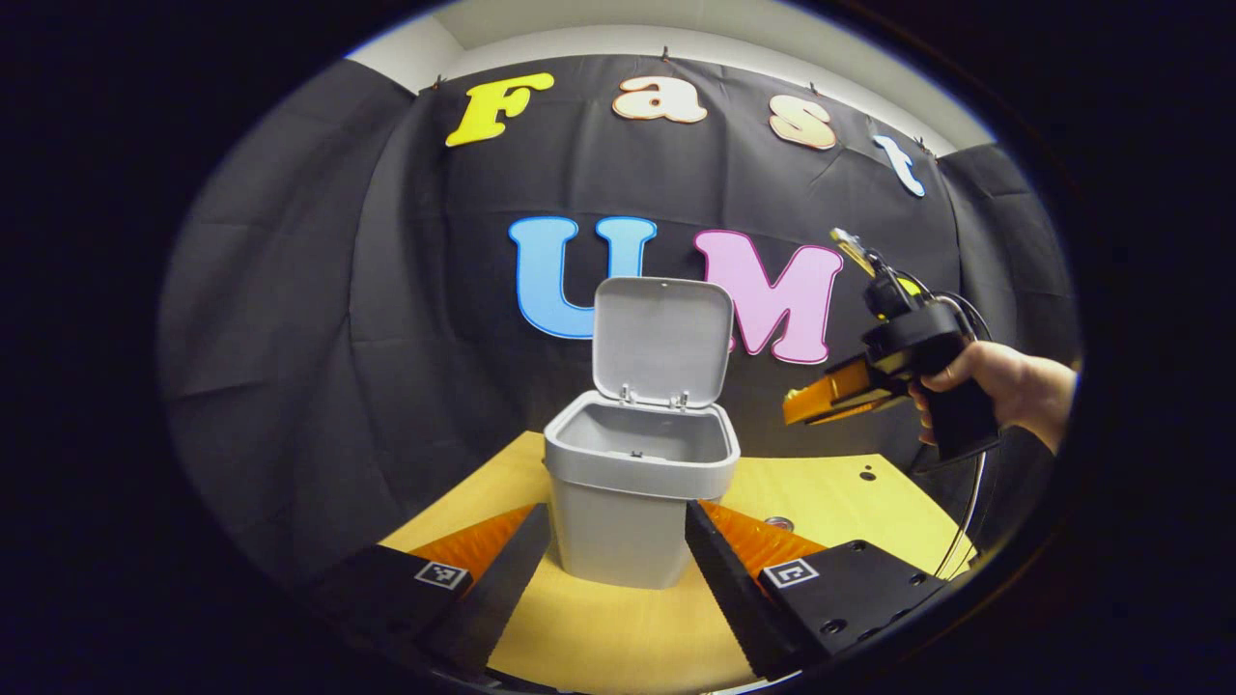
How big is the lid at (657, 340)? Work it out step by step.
Actual size ≈ 19.5 cm
Edge pixels: (593, 333), (728, 348)
Size in pixels = √((728 − 593)² + (348 − 333)²) = 136 px
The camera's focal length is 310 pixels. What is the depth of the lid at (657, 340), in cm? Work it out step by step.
Distance = focal length × actual size / size in pixels = 310 × 19.5 / 136 = 44.4 cm
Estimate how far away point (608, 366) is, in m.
0.46
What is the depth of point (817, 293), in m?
0.59
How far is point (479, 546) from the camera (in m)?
0.09
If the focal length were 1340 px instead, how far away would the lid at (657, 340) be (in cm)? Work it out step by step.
Distance = focal length × actual size / size in pixels = 1340 × 19.5 / 136 = 192.1 cm
